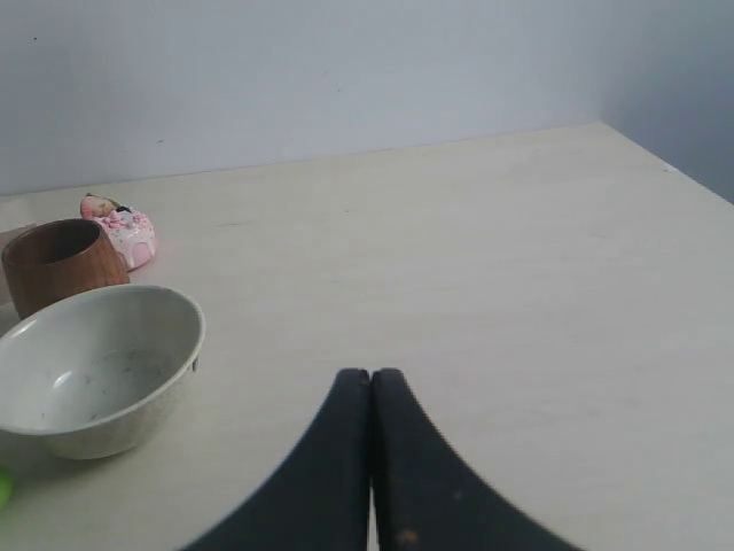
In the real scene, the white bowl at (94, 367) and point (395, 45) are separated by 18 inches, point to point.
Measured from the camera, the white bowl at (94, 367) is 15 inches away.
From where the picture was taken, point (544, 255) is about 19 inches away.
The range from the camera to point (114, 382) is 15 inches.
The distance between the camera and point (468, 486) comes out to 3 inches.
Point (327, 63) sits 25 inches from the camera.
The segment joining point (468, 486) and point (544, 255) has a length of 17 inches.
Looking through the camera, point (395, 45) is about 25 inches away.
